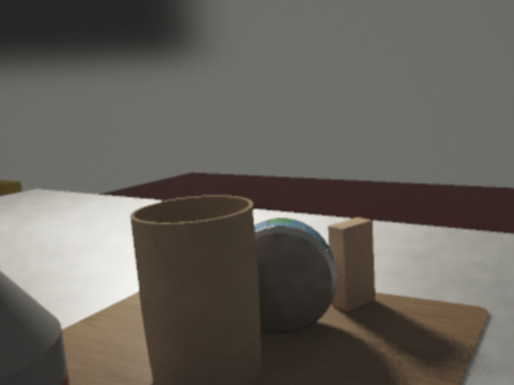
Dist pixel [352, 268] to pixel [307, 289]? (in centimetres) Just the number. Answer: 5.8
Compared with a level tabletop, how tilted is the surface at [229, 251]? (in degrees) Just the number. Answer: 90
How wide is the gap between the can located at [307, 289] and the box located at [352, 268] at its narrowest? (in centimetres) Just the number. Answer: 1.1
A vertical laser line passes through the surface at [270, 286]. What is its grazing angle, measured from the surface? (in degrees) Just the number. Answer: 0
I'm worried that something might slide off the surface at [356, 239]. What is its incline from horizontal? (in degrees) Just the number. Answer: 90
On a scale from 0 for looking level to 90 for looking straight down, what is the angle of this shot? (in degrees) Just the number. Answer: 11
